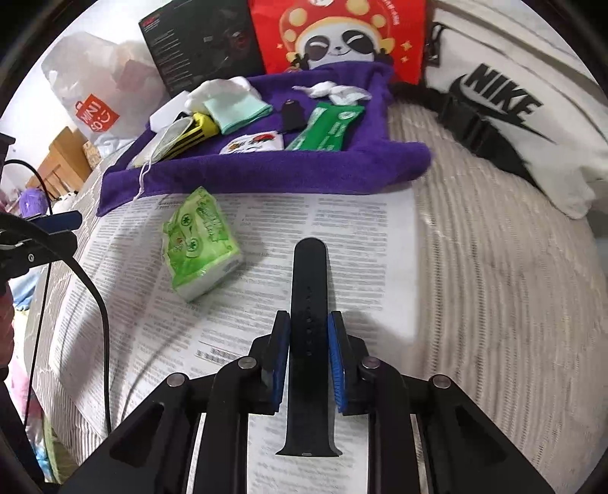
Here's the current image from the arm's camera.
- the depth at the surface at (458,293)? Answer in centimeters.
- Looks like 12.7 centimeters.
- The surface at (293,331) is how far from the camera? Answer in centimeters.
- The camera is 12.2 centimeters from the surface at (293,331).
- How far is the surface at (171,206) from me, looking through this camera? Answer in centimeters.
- Close to 20.1 centimeters.
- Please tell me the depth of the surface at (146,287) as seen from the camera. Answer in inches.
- It's 6.4 inches away.
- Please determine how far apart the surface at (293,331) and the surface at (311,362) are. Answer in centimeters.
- 2.0 centimeters or so.
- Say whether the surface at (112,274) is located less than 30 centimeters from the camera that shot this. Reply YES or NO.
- YES
